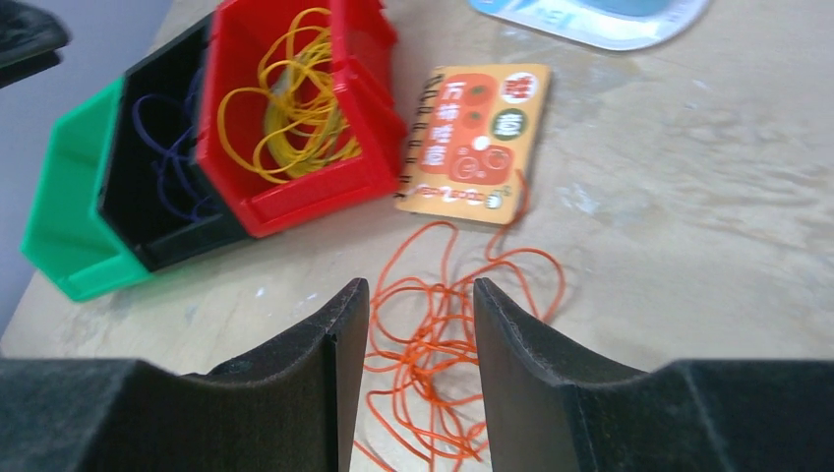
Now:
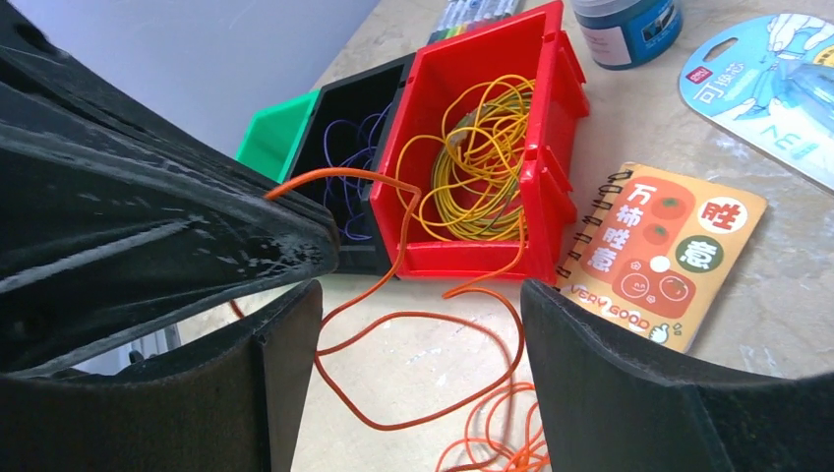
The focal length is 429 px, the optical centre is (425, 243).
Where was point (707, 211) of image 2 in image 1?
[507, 88]
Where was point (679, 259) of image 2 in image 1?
[494, 133]
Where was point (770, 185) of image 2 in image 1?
[550, 55]
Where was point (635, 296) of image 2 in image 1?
[468, 176]
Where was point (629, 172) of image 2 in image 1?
[440, 76]
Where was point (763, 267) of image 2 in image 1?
[559, 121]
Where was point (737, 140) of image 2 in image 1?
[518, 27]
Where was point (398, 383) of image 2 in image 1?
hidden
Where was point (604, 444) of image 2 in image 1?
on the gripper
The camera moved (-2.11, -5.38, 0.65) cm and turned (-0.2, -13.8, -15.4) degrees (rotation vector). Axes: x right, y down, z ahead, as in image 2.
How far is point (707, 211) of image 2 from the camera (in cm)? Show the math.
Same point in image 1: (507, 88)
Lens distortion: small
Without the rotation = (507, 88) rotated by (0.2, 13.8, 15.4) degrees = (664, 116)
Disparity in y = 116 - 211 = -95 px
Pixels from centre = 116 - 243 = -127 px
Depth = (focal length * move down - pixels from centre * move ahead) / disparity = (429 * (-5.38) - (-127) * 0.65) / (-95) = (-2308.02 - (-82.55)) / (-95) = -2225.47 / (-95) = 23.4 cm
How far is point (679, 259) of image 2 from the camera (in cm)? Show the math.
Same point in image 1: (494, 133)
Lens distortion: small
Without the rotation = (494, 133) rotated by (0.2, 13.8, 15.4) degrees = (636, 161)
Disparity in y = 161 - 259 = -98 px
Pixels from centre = 161 - 243 = -82 px
Depth = (focal length * move down - pixels from centre * move ahead) / disparity = (429 * (-5.38) - (-82) * 0.65) / (-98) = (-2308.02 - (-53.3)) / (-98) = -2254.72 / (-98) = 23.0 cm
